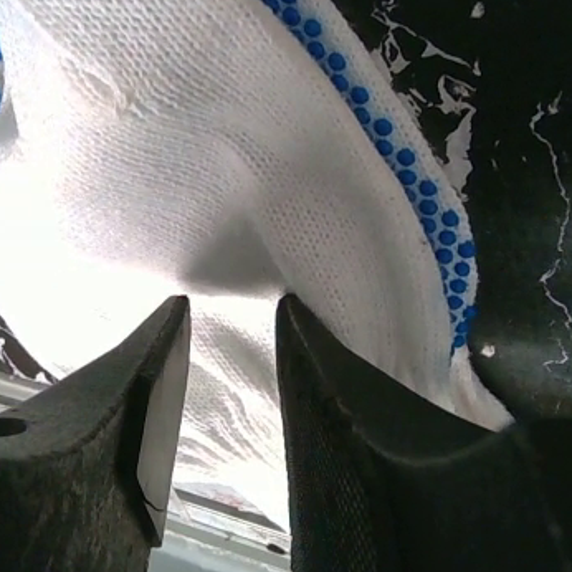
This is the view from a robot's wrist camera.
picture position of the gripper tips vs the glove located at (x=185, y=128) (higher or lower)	Lower.
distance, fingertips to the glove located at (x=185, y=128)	4.8 centimeters.
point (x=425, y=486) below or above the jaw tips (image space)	Below.
